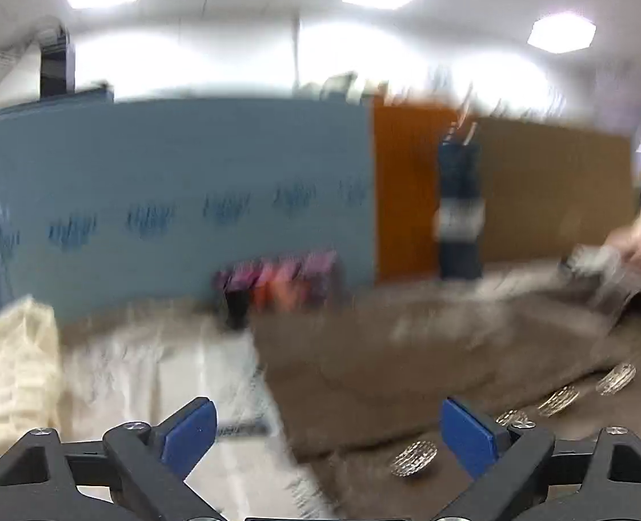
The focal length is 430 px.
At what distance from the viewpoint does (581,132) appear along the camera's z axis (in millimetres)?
658

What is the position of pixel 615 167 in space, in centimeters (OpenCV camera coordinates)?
(57.0, -19.6, 67.7)

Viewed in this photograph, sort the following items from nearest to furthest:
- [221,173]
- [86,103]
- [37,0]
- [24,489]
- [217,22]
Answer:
[24,489]
[86,103]
[221,173]
[37,0]
[217,22]

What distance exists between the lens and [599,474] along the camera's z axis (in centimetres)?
6.4

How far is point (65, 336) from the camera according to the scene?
42.7cm

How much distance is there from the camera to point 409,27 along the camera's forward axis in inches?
161.62

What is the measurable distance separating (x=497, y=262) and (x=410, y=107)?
297 mm

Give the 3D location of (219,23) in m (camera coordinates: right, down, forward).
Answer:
(-1.009, -2.384, 3.731)

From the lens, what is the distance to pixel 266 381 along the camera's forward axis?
1.060ft

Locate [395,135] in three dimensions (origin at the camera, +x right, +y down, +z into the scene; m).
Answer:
(0.111, -0.188, 0.617)

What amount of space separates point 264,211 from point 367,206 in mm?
156

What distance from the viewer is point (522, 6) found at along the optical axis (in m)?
3.212

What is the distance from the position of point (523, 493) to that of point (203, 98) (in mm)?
539

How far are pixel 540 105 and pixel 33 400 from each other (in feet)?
18.116

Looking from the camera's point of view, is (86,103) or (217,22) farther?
(217,22)

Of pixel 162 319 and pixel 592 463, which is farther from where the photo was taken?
pixel 162 319

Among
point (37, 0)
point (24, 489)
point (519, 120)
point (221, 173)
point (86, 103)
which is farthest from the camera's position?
point (37, 0)

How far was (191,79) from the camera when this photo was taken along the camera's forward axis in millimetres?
3765

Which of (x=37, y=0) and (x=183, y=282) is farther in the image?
(x=37, y=0)

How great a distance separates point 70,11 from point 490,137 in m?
3.812

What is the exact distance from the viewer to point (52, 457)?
7.2 cm

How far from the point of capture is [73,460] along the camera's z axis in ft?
0.256

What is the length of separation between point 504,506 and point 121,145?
51.9 cm
